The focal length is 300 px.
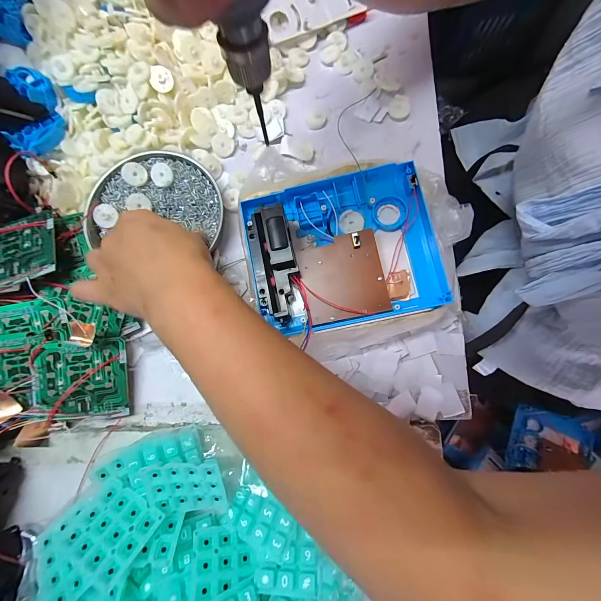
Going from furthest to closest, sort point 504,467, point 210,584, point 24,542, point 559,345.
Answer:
point 504,467, point 559,345, point 24,542, point 210,584

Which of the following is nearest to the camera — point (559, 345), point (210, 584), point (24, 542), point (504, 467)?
point (210, 584)

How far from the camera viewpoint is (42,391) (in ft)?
0.852

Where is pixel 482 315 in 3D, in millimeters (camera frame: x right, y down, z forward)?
(216, 18, 352)

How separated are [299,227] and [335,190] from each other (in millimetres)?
48

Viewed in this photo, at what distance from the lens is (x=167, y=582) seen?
0.724ft

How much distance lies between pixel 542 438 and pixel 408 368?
0.527 meters

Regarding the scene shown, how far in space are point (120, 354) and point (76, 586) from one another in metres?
0.170

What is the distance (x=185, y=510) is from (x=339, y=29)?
509 mm

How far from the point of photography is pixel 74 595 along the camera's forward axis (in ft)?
0.701

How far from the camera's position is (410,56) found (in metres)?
0.334

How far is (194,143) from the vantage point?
32.0cm

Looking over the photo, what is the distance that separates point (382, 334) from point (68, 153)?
37.3 centimetres

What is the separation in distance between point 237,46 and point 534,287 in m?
0.255

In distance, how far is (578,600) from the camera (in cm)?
10.1

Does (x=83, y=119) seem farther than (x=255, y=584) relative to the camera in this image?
Yes

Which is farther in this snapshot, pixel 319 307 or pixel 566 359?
pixel 566 359

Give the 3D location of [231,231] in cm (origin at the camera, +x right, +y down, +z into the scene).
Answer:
(-7.3, -7.4, 31.6)

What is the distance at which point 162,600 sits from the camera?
219mm

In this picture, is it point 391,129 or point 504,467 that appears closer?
point 391,129

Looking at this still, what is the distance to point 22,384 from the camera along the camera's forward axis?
0.255m

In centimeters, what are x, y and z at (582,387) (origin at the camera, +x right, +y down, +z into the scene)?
(29.1, 8.9, 30.6)

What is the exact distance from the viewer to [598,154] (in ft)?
0.610
